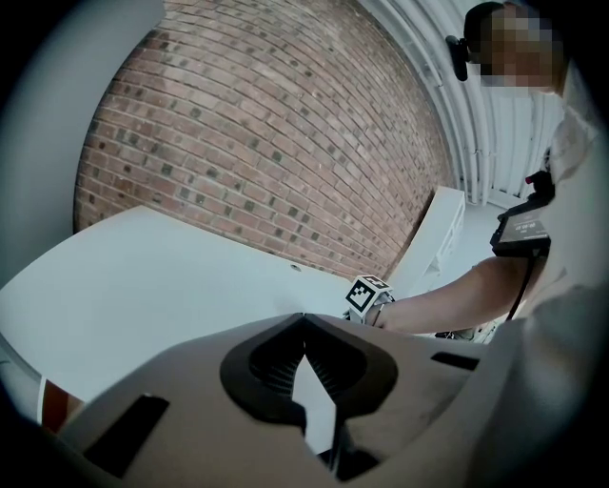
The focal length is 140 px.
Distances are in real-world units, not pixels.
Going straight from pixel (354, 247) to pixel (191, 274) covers 888 millimeters.
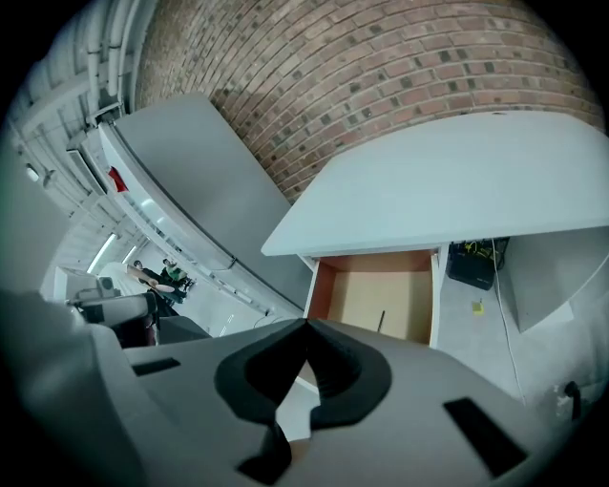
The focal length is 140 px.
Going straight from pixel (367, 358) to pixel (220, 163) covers 800 millimeters.
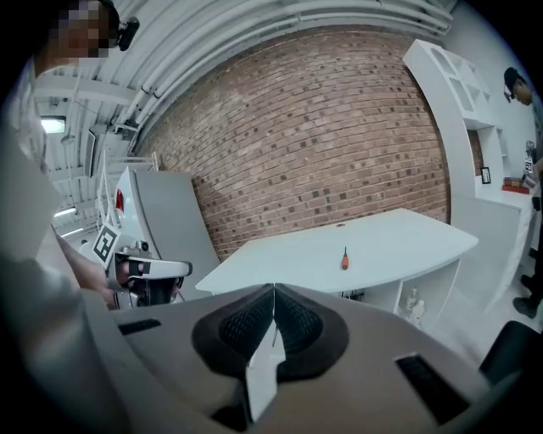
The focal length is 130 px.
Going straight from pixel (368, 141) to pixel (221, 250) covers 1525 millimeters.
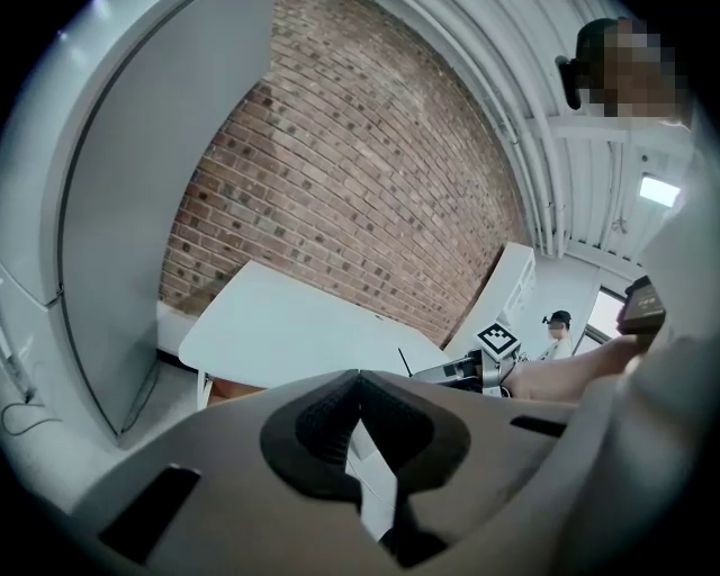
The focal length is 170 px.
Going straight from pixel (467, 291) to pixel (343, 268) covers 1225 millimeters.
